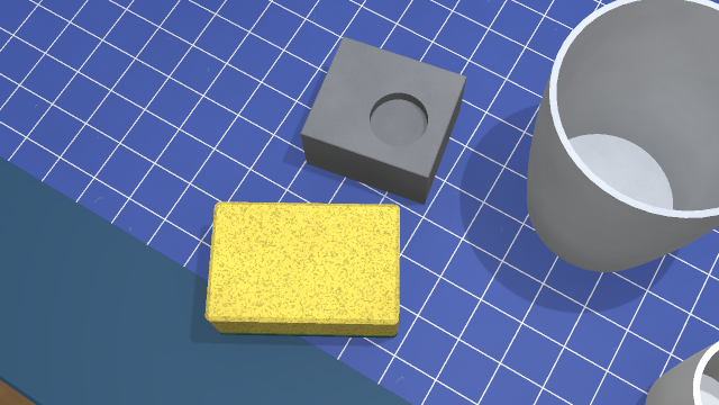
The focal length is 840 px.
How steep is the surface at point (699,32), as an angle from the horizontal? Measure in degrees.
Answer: About 88 degrees
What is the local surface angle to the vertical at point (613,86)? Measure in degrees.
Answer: About 6 degrees
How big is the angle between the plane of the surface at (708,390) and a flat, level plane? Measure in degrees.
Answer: About 0 degrees
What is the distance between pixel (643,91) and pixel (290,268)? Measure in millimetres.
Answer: About 195 mm
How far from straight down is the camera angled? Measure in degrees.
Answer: About 19 degrees
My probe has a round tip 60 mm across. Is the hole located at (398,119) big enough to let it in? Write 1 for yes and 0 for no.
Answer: 0
